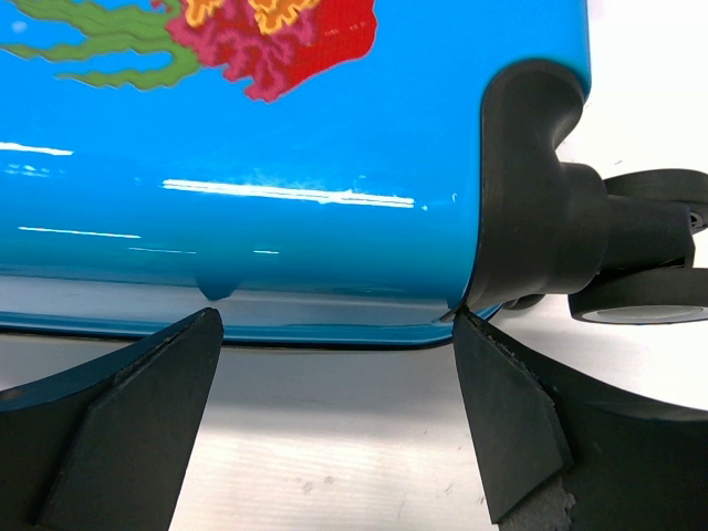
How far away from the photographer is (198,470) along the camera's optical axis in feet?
0.949

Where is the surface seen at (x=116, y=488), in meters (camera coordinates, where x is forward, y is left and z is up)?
(0.085, 0.047, -0.043)

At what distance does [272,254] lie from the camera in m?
0.119

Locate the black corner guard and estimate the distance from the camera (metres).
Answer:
(531,166), 0.129 metres

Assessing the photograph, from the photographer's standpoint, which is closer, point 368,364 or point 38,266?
point 38,266

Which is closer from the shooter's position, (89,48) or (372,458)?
(89,48)

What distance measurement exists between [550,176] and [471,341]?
2.19 inches

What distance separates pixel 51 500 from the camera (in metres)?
0.069

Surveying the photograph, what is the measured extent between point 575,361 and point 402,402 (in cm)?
12.4

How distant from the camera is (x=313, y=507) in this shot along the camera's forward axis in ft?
0.918

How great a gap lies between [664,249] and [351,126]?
11.7 cm

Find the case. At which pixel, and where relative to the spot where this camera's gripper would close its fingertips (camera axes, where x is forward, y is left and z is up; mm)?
[647, 288], offset (0, -109, 11)

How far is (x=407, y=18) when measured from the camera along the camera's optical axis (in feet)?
0.434

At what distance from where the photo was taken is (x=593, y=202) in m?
0.136

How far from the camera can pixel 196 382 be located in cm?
12.6

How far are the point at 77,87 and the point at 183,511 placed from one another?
10.56 inches

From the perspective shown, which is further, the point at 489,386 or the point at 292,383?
the point at 292,383

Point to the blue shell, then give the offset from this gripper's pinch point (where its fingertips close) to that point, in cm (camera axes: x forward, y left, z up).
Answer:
(277,144), offset (-3.0, 1.5, 5.2)

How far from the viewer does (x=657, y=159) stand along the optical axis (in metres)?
0.337

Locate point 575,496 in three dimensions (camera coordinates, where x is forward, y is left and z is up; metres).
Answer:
(0.070, -0.036, -0.036)
